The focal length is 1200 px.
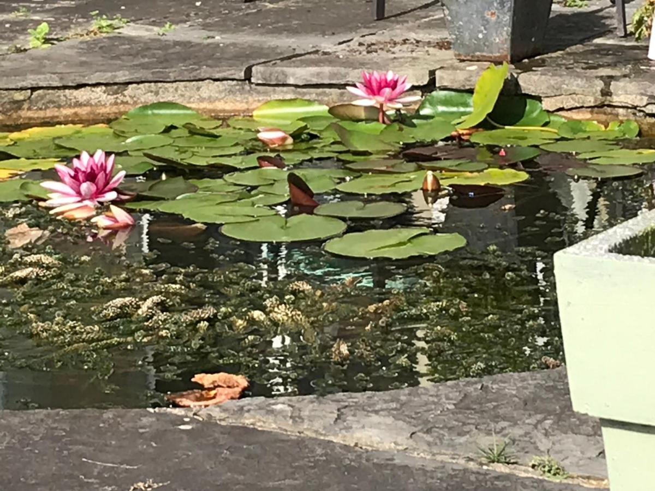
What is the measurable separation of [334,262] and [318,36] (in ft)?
8.54

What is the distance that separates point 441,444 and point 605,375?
0.52m

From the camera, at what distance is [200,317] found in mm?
2432

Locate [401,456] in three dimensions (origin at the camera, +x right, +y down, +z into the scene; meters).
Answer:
(0.10, 0.29, 1.63)

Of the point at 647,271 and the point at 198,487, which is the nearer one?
the point at 647,271

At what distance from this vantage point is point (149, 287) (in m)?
2.63

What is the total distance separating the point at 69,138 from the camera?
3.97 m

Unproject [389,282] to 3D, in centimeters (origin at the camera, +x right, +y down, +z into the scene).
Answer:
(14, 8, 262)

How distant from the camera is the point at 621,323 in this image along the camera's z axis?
1.13 meters

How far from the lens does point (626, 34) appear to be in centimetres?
490

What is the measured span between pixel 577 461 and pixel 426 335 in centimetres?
75

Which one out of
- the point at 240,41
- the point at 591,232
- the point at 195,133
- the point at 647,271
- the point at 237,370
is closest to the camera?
the point at 647,271

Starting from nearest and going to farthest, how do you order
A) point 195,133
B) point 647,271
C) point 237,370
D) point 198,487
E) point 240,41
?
point 647,271 → point 198,487 → point 237,370 → point 195,133 → point 240,41

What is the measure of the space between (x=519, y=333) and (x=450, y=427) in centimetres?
66

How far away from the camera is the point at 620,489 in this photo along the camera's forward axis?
124cm

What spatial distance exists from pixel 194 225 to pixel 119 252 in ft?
0.84

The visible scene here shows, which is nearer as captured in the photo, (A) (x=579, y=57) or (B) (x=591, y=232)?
(B) (x=591, y=232)

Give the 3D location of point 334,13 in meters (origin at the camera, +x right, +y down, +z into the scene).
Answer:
(0.03, -1.13, 5.84)

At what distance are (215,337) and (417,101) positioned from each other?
2.16m

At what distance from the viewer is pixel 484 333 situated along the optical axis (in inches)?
91.6

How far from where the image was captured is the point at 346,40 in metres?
5.04

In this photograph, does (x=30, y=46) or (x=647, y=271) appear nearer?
(x=647, y=271)

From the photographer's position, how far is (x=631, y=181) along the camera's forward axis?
3393 millimetres
